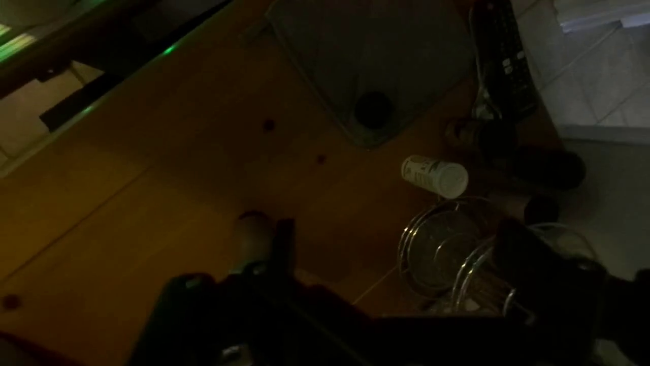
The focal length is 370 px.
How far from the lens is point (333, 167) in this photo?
1.550 ft

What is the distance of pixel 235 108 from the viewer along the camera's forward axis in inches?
16.82

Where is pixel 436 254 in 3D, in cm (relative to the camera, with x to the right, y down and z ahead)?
(15.2, 9.7, 52.0)

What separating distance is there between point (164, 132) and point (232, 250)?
159mm

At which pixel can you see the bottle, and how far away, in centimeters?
[251, 236], 40.1 centimeters

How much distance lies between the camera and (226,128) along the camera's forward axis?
1.408 ft

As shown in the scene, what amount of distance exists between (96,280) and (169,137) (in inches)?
7.28

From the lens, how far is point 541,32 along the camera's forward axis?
1.609 meters

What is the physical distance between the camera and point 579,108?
1745mm

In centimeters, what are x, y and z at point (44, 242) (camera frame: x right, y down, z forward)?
(-30.7, 6.3, 40.6)

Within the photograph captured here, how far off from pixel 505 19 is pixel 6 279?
66.8cm

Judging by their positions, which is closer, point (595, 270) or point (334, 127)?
point (595, 270)

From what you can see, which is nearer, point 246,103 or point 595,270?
point 595,270

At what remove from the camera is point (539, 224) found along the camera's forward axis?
49.3 centimetres

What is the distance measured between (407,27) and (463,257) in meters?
0.318

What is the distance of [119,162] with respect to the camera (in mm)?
408

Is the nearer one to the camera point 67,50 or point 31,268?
point 31,268

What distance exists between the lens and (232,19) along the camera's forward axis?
40.8 centimetres
